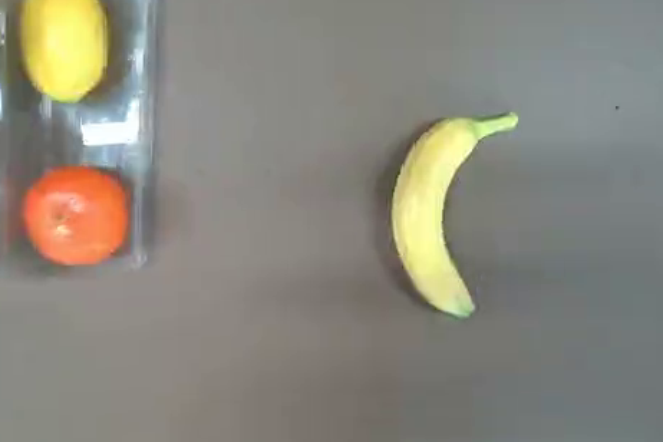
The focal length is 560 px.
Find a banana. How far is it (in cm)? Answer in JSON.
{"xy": [431, 214], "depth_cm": 44.8}
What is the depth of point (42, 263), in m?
0.487
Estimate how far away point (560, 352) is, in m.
0.505
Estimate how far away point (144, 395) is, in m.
0.518
